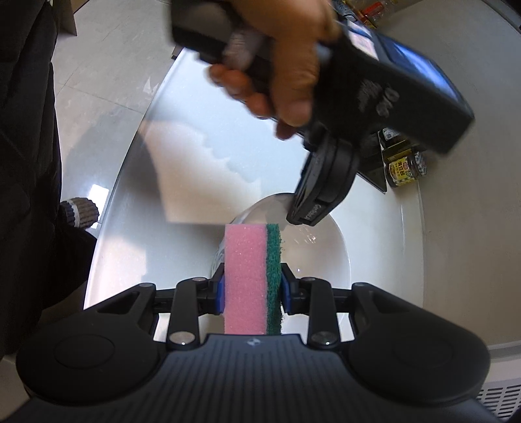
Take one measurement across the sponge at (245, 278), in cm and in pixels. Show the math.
Actual size ≈ 2.8 cm
Opposite edges: (224, 278), (281, 279)
Size in the image = √((281 - 224)² + (279 - 278)²) = 57 px
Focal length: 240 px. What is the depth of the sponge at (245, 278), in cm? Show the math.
Depth = focal length · actual size / size in the image = 240 · 2.8 / 57 = 11.8 cm
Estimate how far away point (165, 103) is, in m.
0.214
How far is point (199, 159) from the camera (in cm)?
22.1
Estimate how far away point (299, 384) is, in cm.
4.0
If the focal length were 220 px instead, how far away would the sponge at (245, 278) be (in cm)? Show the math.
Depth = focal length · actual size / size in the image = 220 · 2.8 / 57 = 10.8 cm
